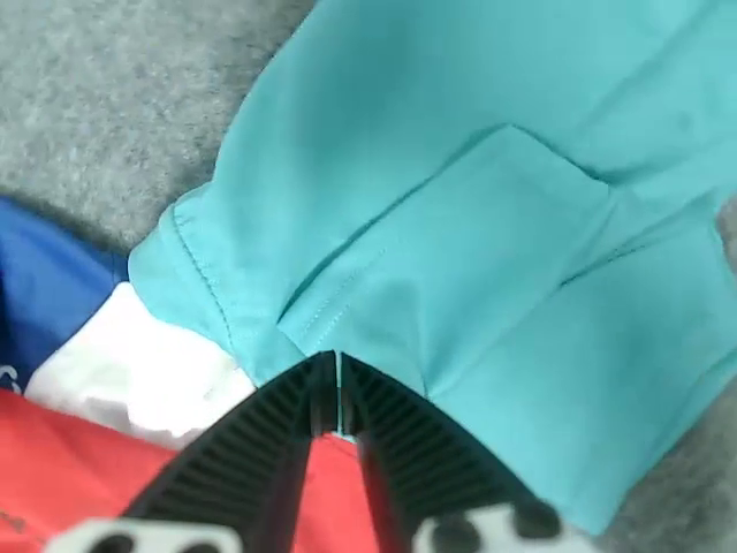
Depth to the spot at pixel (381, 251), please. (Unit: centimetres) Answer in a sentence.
The estimated depth of the spot at pixel (381, 251) from the camera is 19.9 cm.
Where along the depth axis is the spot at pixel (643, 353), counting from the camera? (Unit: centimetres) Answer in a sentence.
The distance between the lens and the spot at pixel (643, 353) is 20.8 cm.
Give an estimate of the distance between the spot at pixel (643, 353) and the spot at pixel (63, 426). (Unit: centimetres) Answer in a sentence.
The estimated distance from the spot at pixel (63, 426) to the spot at pixel (643, 353) is 22.6 cm.
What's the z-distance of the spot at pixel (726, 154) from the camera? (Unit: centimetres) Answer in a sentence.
The spot at pixel (726, 154) lies at roughly 18.7 cm from the camera.
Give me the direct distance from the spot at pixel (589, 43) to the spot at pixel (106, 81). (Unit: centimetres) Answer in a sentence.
The distance from the spot at pixel (589, 43) to the spot at pixel (106, 81) is 18.3 cm.
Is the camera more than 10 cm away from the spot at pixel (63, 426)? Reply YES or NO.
YES
